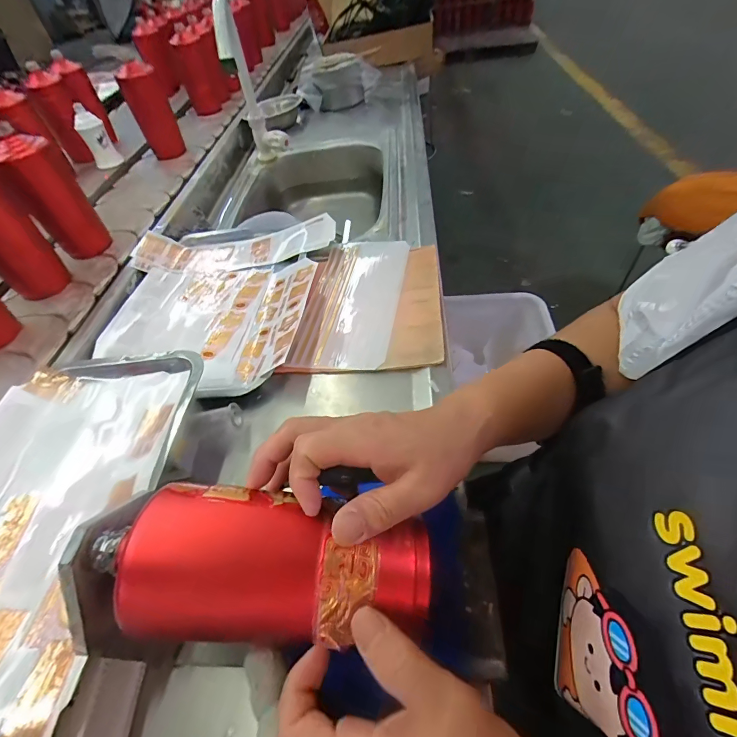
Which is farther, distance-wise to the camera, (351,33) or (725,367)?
(351,33)

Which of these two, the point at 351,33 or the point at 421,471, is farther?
the point at 351,33

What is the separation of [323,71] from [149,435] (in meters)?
0.98

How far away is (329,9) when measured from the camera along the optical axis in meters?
1.37

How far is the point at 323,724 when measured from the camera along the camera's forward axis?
0.598 ft

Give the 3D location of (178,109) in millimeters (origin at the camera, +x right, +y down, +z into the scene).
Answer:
(-522, -711, 1061)

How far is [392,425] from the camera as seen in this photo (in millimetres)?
235

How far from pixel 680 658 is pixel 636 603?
0.03 meters

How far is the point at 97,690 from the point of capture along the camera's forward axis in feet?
0.83

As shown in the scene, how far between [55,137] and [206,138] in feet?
1.05

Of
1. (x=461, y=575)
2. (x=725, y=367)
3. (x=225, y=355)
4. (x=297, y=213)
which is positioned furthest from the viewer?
(x=297, y=213)

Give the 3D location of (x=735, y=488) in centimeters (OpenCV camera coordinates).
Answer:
(16.5, 5.4, 17.4)

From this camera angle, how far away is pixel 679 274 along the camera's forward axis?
253 millimetres

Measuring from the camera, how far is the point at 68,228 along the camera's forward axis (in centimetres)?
61.6

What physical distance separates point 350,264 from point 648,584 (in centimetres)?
49.3

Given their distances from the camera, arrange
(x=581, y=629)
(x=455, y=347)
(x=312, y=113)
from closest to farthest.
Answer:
1. (x=581, y=629)
2. (x=312, y=113)
3. (x=455, y=347)

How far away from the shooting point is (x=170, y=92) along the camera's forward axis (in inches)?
47.39

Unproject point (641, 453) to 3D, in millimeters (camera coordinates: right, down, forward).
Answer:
(151, 47, 213)

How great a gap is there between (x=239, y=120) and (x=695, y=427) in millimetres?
1101

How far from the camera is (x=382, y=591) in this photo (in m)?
0.22

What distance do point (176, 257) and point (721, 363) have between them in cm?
70.0

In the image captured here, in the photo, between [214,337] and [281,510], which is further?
[214,337]

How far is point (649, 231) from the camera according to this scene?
1116mm
